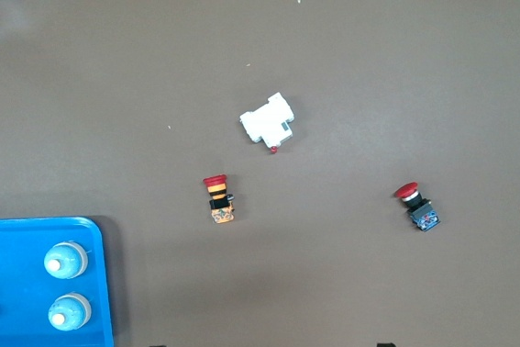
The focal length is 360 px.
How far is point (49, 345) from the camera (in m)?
0.64
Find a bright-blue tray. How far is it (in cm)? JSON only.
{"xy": [31, 343], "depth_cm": 64.6}
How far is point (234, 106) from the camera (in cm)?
58.6
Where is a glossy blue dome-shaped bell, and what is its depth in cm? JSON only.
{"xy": [66, 259], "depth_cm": 58.2}
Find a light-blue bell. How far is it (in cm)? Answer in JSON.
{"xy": [70, 311], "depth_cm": 59.9}
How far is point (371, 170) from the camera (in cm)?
59.2
